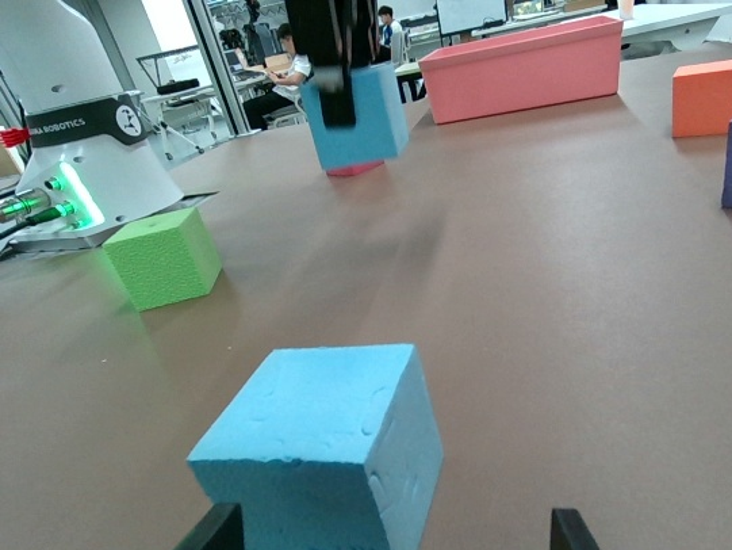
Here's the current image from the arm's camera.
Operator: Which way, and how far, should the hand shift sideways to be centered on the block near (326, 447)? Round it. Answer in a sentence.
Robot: The side offset from the fingertips to the block near (326, 447) works out to 0.02 m left.
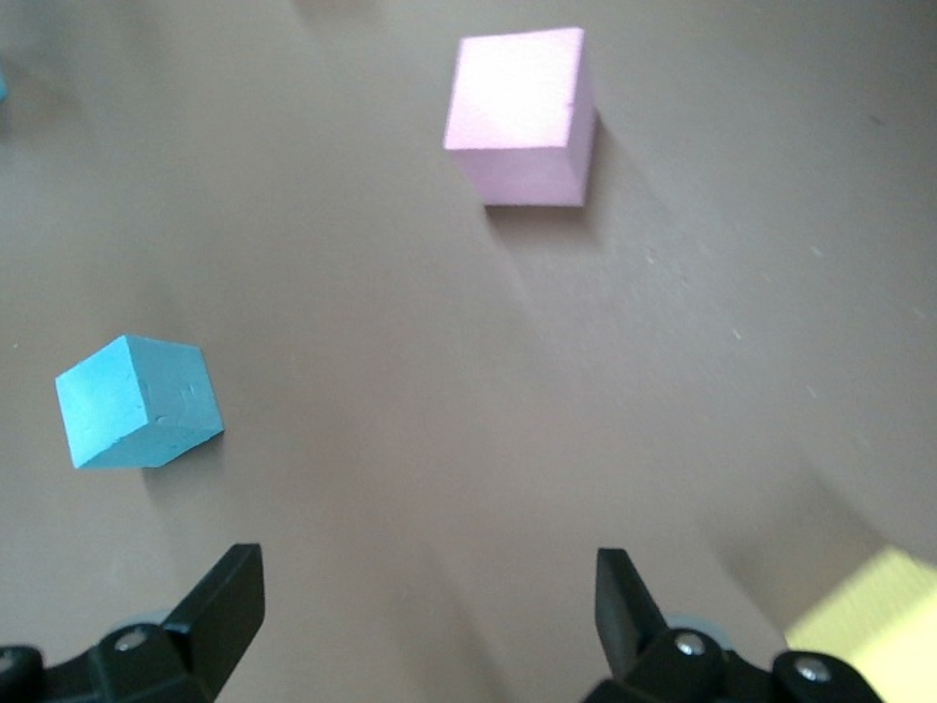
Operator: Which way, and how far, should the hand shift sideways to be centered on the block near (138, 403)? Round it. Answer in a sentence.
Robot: The side offset from the fingertips to the block near (138, 403) works out to 0.18 m left.
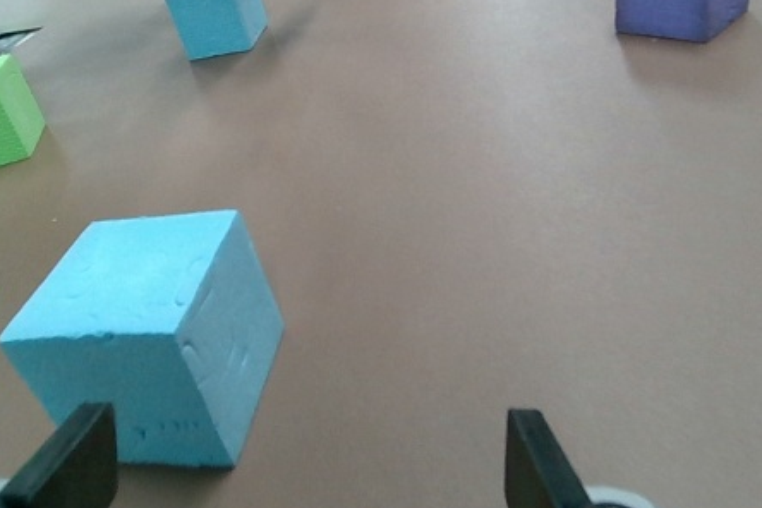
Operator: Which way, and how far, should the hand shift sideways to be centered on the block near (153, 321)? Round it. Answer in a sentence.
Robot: The side offset from the fingertips to the block near (153, 321) works out to 0.05 m left.
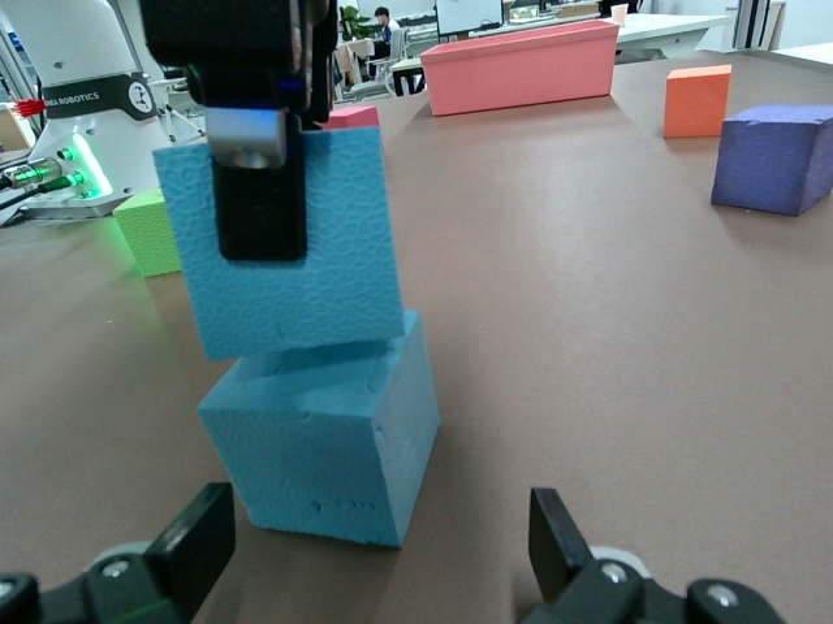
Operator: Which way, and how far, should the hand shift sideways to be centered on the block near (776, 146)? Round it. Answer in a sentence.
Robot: The side offset from the fingertips to the block near (776, 146) works out to 0.25 m right.
